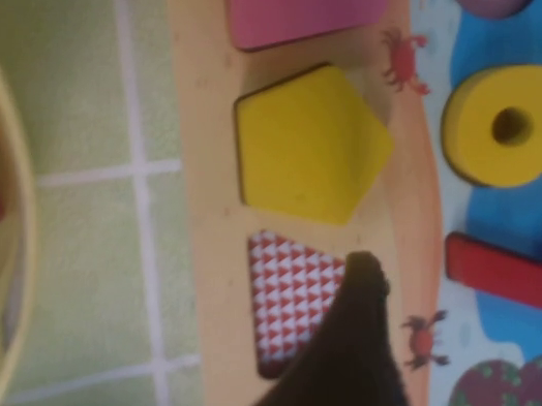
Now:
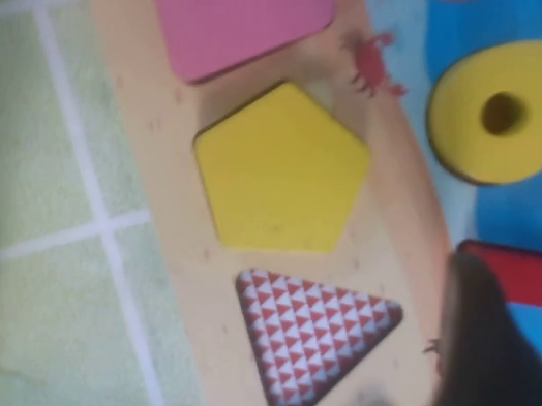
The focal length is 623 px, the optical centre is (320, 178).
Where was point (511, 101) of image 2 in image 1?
[519, 116]
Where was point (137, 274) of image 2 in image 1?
[161, 219]
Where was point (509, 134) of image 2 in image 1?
[510, 145]
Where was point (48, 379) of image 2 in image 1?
[59, 306]
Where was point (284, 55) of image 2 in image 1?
[329, 39]
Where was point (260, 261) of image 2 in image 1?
[274, 225]
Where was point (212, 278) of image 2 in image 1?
[229, 233]
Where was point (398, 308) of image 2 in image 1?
[386, 285]
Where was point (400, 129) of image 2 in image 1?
[418, 125]
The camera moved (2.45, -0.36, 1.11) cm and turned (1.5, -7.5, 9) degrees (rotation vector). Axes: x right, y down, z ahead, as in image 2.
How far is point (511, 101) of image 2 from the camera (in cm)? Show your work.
Match in image 1: (519, 116)
Lens distortion: small
Without the rotation = (519, 116) rotated by (-1.5, 7.5, -9) degrees = (600, 91)
Disparity in x = 600 - 511 = 89 px
Pixels from centre = 600 - 320 = 280 px
Depth = (focal length · move right - pixels from centre · move ahead) / disparity = (623 · 2.45 - 280 · 1.11) / 89 = (1526.35 - 310.8) / 89 = 1215.55 / 89 = 13.7 cm
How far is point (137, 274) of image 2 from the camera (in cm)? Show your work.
Match in image 1: (161, 219)
Lens distortion: small
Without the rotation = (161, 219) rotated by (-1.5, 7.5, -9) degrees = (254, 252)
Disparity in x = 254 - 137 = 117 px
Pixels from centre = 254 - 320 = -66 px
Depth = (focal length · move right - pixels from centre · move ahead) / disparity = (623 · 2.45 - (-66) · 1.11) / 117 = (1526.35 - (-73.26)) / 117 = 1599.61 / 117 = 13.7 cm
